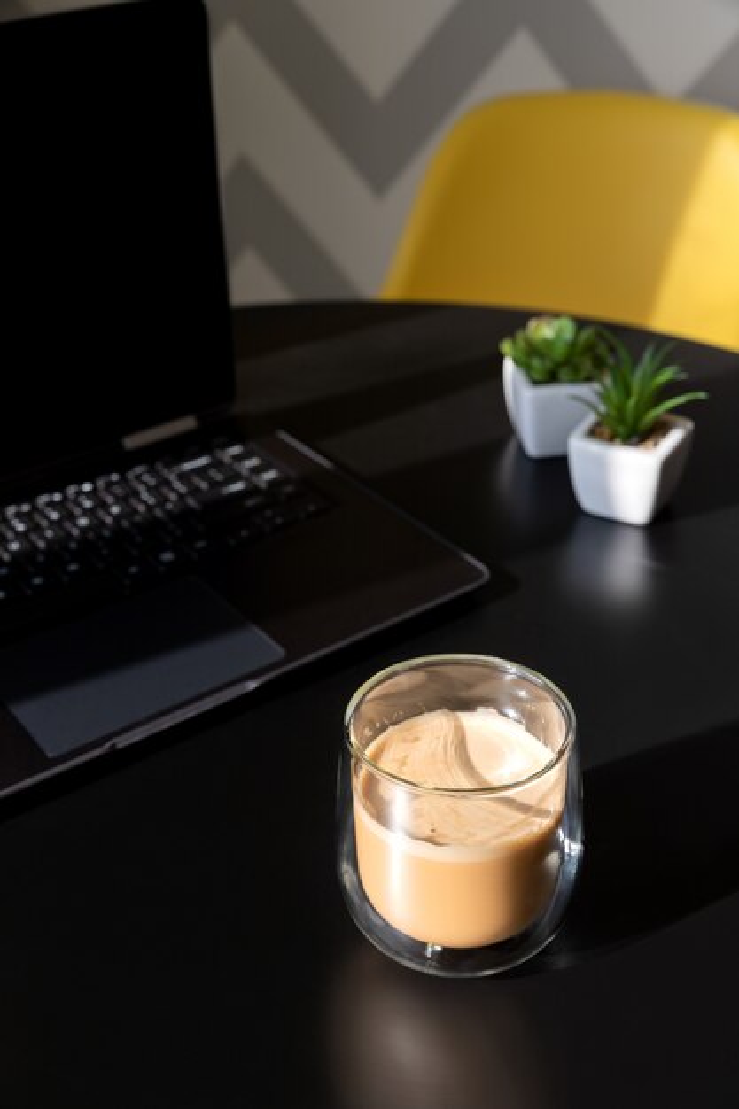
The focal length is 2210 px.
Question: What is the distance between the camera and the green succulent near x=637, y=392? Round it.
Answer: The camera depth at the green succulent near x=637, y=392 is 45 inches.

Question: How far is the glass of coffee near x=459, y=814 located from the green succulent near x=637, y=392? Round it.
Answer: The 3D distance between the glass of coffee near x=459, y=814 and the green succulent near x=637, y=392 comes to 14 inches.

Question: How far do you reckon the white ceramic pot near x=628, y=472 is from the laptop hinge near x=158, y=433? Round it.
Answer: From the white ceramic pot near x=628, y=472 to the laptop hinge near x=158, y=433 it is 11 inches.

